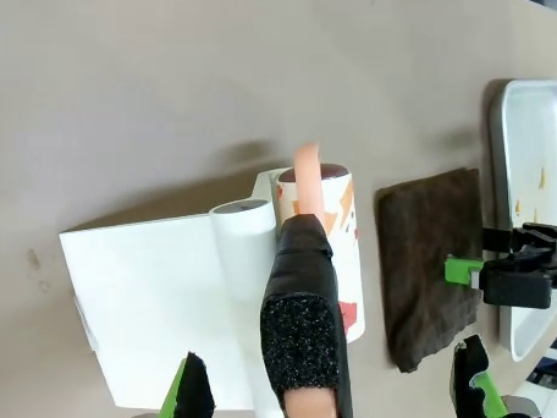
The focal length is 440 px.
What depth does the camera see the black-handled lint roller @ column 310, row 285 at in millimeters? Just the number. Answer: 118
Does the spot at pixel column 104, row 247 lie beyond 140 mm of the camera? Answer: Yes
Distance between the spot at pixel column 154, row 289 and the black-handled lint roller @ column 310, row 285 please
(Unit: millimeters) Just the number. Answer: 107
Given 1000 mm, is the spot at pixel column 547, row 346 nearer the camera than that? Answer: Yes
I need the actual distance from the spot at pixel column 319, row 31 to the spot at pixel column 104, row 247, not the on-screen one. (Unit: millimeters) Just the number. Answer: 205
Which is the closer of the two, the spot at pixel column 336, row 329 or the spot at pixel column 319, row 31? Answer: spot at pixel column 336, row 329
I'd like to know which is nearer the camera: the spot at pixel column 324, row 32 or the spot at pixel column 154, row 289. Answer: spot at pixel column 154, row 289
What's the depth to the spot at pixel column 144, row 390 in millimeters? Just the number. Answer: 216
